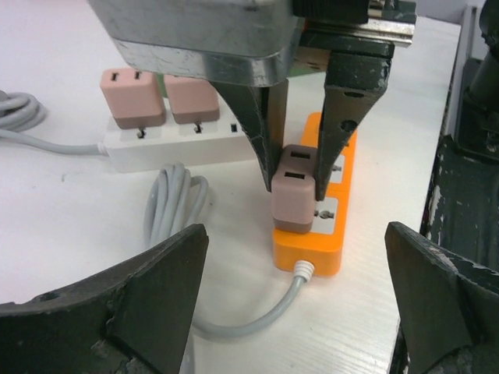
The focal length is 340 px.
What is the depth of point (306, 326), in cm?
23.0
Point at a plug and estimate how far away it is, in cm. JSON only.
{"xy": [129, 85], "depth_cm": 26.7}
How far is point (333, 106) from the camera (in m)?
0.14
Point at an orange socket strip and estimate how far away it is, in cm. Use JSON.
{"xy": [315, 247], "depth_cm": 22.2}
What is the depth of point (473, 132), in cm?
35.6
